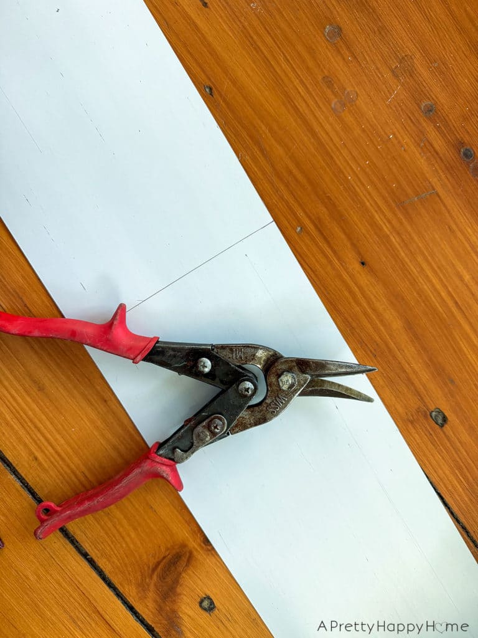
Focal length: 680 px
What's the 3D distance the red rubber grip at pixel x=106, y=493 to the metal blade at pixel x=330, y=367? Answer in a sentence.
In the real scene, the red rubber grip at pixel x=106, y=493 and the metal blade at pixel x=330, y=367 are separated by 16.8 cm, point to point.

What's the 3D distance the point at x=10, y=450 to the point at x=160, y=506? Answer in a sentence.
In the real scene, the point at x=10, y=450 and the point at x=160, y=506 are separated by 11.2 cm, point to point.

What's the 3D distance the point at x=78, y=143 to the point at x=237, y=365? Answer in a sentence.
In the real scene, the point at x=78, y=143 and the point at x=237, y=365 are separated by 18.5 cm, point to point.

